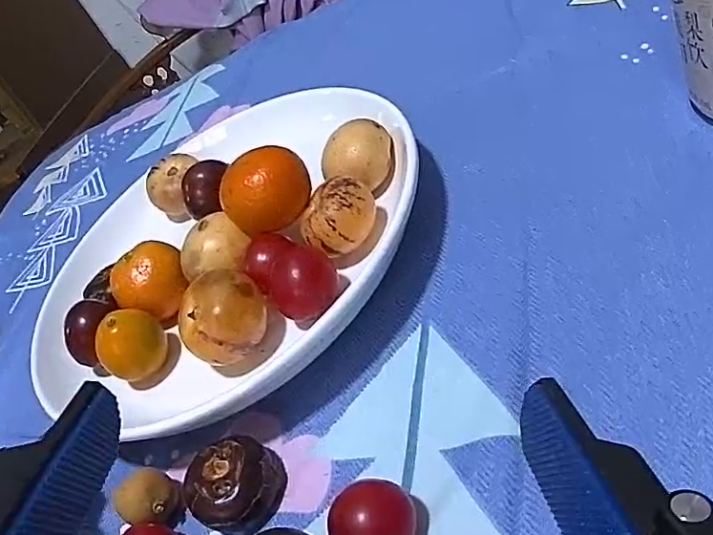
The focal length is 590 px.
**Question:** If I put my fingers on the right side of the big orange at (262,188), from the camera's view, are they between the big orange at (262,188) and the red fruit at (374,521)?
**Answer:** yes

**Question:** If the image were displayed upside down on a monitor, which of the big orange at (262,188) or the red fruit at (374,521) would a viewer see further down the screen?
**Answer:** the big orange

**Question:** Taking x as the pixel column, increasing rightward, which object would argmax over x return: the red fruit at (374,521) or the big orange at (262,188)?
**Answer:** the red fruit

